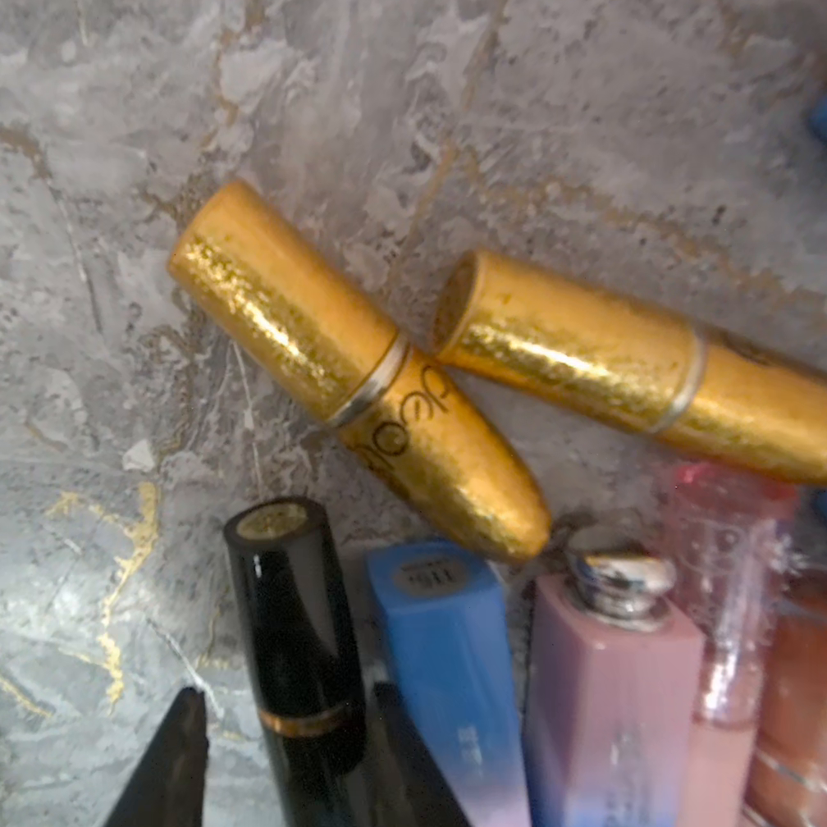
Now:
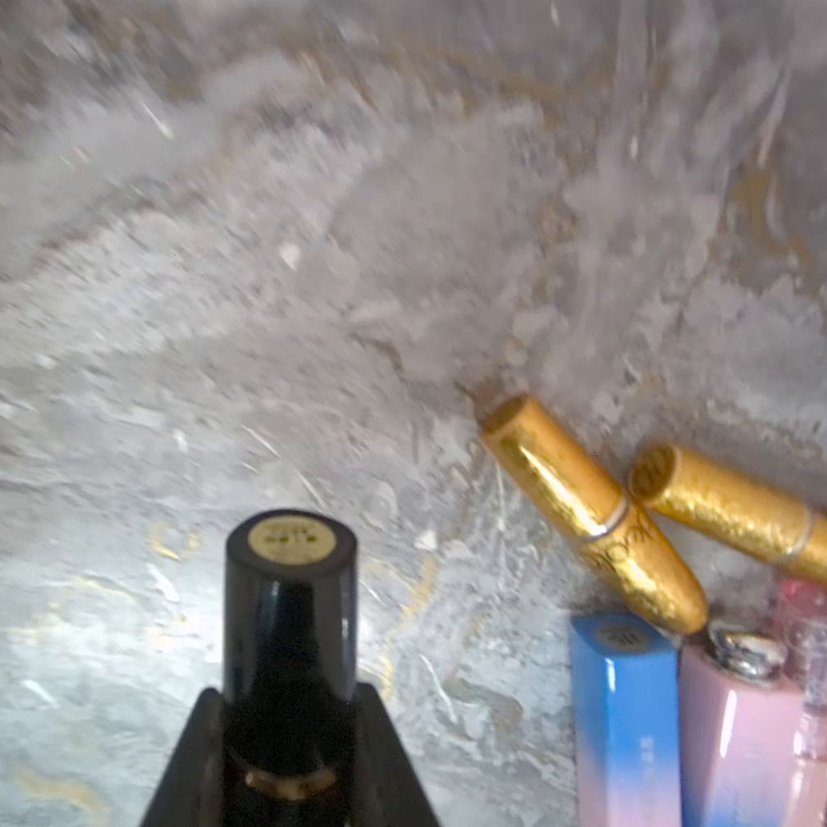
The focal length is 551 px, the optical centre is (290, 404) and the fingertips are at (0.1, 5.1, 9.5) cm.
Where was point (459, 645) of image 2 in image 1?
[213, 608]
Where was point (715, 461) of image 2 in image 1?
[552, 275]
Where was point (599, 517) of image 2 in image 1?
[351, 377]
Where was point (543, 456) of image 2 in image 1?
[245, 276]
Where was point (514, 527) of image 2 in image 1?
[268, 423]
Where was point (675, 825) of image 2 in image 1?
out of view
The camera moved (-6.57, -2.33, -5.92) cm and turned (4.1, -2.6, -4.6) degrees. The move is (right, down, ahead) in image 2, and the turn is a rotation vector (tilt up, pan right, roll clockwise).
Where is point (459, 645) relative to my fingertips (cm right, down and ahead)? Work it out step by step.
Match in image 1: (213, 608)
Lens distortion: small
Without the rotation = (213, 608) rotated by (-4.1, 2.6, 4.6) degrees = (218, 647)
Shift in x = 218 - 459 = -241 px
Pixels from centre = 218 - 290 = -72 px
Depth = (focal length * move right - pixels from centre * move ahead) / shift = (551 * (-6.57) - (-72) * (-5.92)) / (-241) = (-3620.07 - 426.24) / (-241) = -4046.31 / (-241) = 16.8 cm
Right of the camera ~ 5.2 cm
Down from the camera ~ 6.9 cm
From the fingertips = (right, down, depth) - fingertips = (5.2, 6.9, 16.8) - (0.1, 5.1, 9.5) = (5.1, 1.8, 7.3) cm
Between the fingers? no
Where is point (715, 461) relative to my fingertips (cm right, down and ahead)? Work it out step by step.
Match in image 1: (552, 275)
Lens distortion: small
Without the rotation = (552, 275) rotated by (-4.1, 2.6, 4.6) degrees = (588, 336)
Shift in x = 588 - 715 = -127 px
Pixels from centre = 588 - 290 = 298 px
Depth = (focal length * move right - pixels from centre * move ahead) / shift = (551 * (-6.57) - 298 * (-5.92)) / (-127) = (-3620.07 - (-1764.16)) / (-127) = -1855.91 / (-127) = 14.6 cm
Right of the camera = (x - centre x) * depth / focal length = (715 - 290) * 14.6 / 551 = 11.3 cm
Down from the camera = (y - centre y) * depth / focal length = (461 - 404) * 14.6 / 551 = 1.5 cm
From the fingertips = (right, down, depth) - fingertips = (11.3, 1.5, 14.6) - (0.1, 5.1, 9.5) = (11.2, -3.6, 5.1) cm
Between the fingers? no
